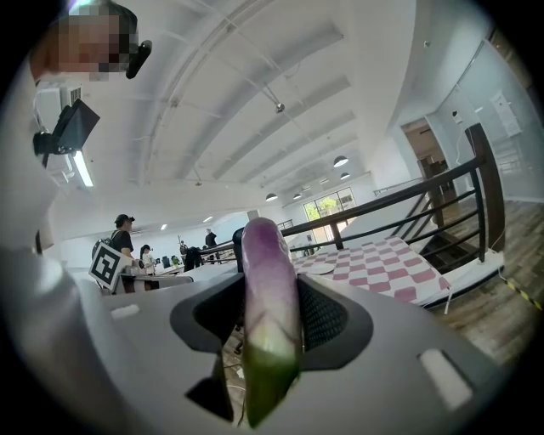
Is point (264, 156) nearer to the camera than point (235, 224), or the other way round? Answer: point (264, 156)
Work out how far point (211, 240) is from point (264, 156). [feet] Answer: approximately 13 feet
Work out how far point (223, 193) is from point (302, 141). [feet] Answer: approximately 13 feet
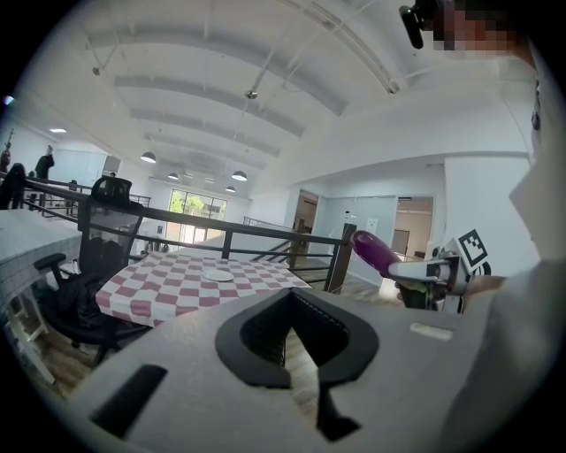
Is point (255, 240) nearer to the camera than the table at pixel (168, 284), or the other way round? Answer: the table at pixel (168, 284)
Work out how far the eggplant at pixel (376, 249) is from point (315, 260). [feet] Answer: approximately 15 feet
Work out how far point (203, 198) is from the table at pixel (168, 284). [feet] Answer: approximately 21 feet
